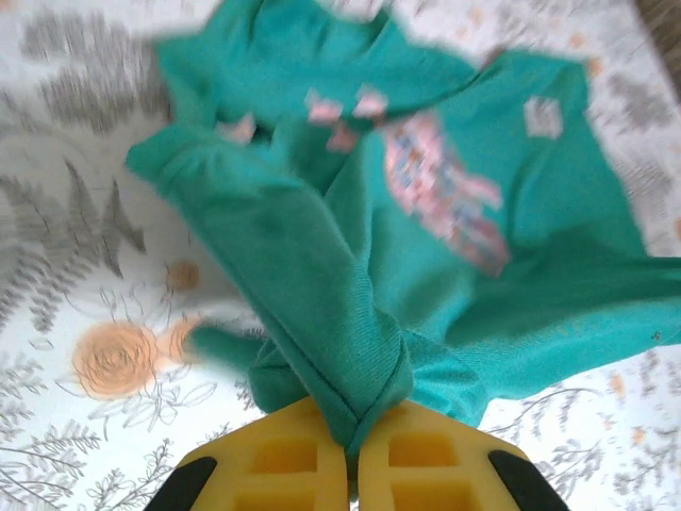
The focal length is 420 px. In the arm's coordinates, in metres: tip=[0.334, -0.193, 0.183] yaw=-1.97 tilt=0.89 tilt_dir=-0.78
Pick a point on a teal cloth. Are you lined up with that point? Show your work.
Teal cloth: pixel (351, 351)
Going straight down, the gripper lands at: (229, 408)
Error right in the picture ≈ -0.004 m
Error up in the picture ≈ 0.011 m
Picture right, in the arm's axes = (cos(yaw), sin(yaw)) = (cos(-1.97), sin(-1.97)) = (-0.389, -0.921)
Picture up, in the arm's axes = (-sin(yaw), cos(yaw)) = (0.921, -0.389)
Move = error right × picture right + error up × picture up = -0.004 × (-0.389, -0.921) + 0.011 × (0.921, -0.389) = (0.012, -0.001) m
Target = tip + move = (0.334, -0.193) + (0.012, -0.001) = (0.346, -0.194) m
Length of the move = √(0.012² + (-0.001)²) = 0.012 m
Lined up (within 0.02 m)? 0.012 < 0.02, so yes
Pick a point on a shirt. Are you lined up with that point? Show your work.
Shirt: pixel (447, 202)
Going straight down, the gripper lands at: (229, 408)
Error right in the picture ≈ 0.166 m
Error up in the picture ≈ 0.163 m
Picture right, in the arm's axes = (cos(yaw), sin(yaw)) = (cos(-1.97), sin(-1.97)) = (-0.389, -0.921)
Picture up, in the arm's axes = (-sin(yaw), cos(yaw)) = (0.921, -0.389)
Move = error right × picture right + error up × picture up = 0.166 × (-0.389, -0.921) + 0.163 × (0.921, -0.389) = (0.086, -0.216) m
Target = tip + move = (0.334, -0.193) + (0.086, -0.216) = (0.420, -0.409) m
Length of the move = √(0.086² + (-0.216)²) = 0.232 m
Lined up (within 0.02 m)? 0.232 ≥ 0.02, so no
